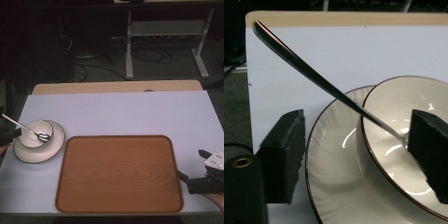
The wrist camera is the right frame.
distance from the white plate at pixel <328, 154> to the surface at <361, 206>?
2.0 inches
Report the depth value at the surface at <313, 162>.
6.3 inches
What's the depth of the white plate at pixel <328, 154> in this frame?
7.0 inches
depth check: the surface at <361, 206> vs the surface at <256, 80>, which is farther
the surface at <256, 80>
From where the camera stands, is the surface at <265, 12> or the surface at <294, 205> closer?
the surface at <294, 205>
